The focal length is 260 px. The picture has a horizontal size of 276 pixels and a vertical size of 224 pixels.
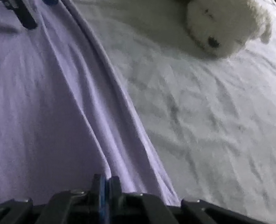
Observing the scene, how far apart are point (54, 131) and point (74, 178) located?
0.133ft

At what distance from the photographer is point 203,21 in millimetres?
386

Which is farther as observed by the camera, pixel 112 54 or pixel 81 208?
pixel 112 54

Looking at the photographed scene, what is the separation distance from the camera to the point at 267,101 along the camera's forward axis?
1.441 feet

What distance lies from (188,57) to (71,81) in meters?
0.197

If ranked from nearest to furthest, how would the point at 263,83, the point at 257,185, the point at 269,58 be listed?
the point at 257,185
the point at 263,83
the point at 269,58

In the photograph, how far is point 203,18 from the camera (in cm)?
38.5

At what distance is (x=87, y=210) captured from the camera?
93mm

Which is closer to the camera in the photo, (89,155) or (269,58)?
(89,155)

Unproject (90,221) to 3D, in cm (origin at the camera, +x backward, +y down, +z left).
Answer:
(-9.3, 4.3, 1.8)

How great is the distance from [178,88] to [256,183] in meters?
0.162

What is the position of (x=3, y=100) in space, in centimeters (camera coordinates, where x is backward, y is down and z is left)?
(-18.5, -1.0, 10.6)

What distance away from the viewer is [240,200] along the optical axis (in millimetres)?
276

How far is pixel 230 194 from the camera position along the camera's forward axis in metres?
0.271

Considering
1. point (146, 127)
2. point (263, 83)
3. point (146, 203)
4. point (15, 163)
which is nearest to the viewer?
point (146, 203)

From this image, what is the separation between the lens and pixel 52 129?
7.64 inches

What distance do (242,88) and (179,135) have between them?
0.193 meters

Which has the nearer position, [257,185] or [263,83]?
[257,185]

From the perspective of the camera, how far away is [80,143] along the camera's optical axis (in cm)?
19.4

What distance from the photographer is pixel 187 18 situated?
1.330 feet

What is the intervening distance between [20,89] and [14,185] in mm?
81

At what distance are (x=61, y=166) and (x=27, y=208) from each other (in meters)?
0.103

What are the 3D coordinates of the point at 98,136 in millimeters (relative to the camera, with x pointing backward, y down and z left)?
(-216, 21, 34)
